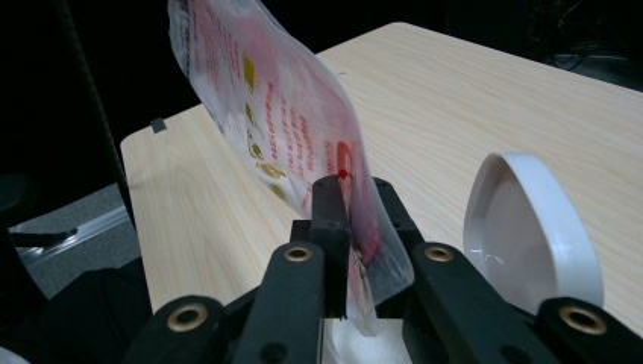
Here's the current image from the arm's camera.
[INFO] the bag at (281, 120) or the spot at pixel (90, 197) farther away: The spot at pixel (90, 197)
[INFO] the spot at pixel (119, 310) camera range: 39.2 centimetres
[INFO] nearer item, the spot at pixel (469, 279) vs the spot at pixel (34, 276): The spot at pixel (469, 279)
